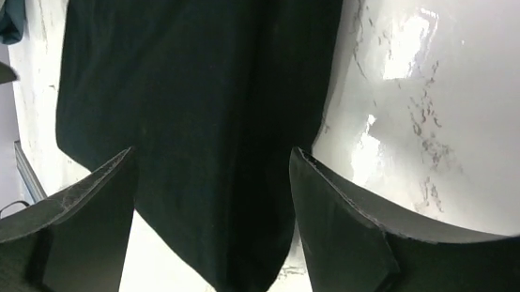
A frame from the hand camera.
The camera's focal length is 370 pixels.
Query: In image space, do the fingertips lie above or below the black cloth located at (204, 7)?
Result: The fingertips appear below the black cloth located at (204, 7) in the photo.
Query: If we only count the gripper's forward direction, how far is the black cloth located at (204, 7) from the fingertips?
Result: Something like 7.0 centimetres.
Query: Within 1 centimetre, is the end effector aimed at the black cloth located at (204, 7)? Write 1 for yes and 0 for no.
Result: 0
